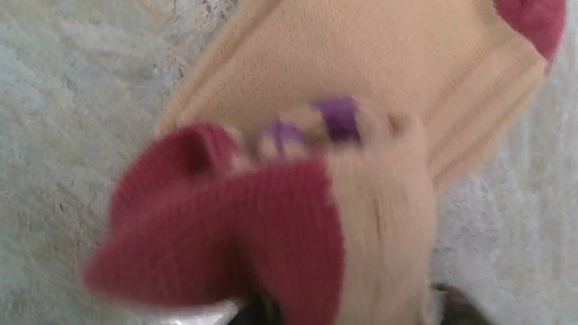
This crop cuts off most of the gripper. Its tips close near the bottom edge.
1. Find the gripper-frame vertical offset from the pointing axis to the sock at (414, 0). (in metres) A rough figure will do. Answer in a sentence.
In the wrist camera image, the vertical offset of the sock at (414, 0) from the gripper's pointing line is 0.06 meters up.
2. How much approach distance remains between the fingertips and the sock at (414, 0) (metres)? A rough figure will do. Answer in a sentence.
For the fingertips to be even with the sock at (414, 0), the arm must advance 0.06 meters.
